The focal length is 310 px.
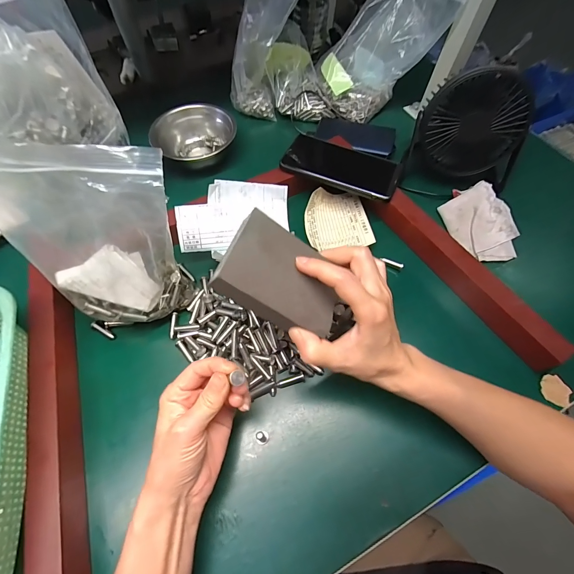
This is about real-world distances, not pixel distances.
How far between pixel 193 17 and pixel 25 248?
0.623m

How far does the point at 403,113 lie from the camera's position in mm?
544

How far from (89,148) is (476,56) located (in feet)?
5.885

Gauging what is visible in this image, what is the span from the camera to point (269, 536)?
26.3 cm

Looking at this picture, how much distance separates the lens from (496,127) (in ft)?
1.318

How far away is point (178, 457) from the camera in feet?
0.719

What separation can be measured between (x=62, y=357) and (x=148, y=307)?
0.340 ft

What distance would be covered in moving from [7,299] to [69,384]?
0.101 metres

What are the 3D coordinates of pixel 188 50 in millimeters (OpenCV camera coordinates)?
(-205, -496, 639)

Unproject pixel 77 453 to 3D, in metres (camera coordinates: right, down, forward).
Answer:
(-0.198, 0.157, 0.288)

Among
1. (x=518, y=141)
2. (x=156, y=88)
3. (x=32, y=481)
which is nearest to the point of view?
(x=32, y=481)

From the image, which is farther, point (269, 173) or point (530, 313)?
point (269, 173)

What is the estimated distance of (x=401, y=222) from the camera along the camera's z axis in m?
0.397

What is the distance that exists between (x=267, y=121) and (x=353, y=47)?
0.586ft

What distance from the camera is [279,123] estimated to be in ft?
1.800

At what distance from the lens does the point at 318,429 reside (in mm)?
305

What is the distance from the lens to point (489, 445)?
0.263 m

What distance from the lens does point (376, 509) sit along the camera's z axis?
0.269 m

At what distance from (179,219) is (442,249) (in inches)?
12.47

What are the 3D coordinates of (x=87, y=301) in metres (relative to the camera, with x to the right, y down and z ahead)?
(-0.212, 0.015, 0.323)

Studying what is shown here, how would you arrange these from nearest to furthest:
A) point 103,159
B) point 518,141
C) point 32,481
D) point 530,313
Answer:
1. point 103,159
2. point 32,481
3. point 530,313
4. point 518,141

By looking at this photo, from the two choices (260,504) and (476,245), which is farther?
(476,245)

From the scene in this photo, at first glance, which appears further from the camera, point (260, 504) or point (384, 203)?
point (384, 203)
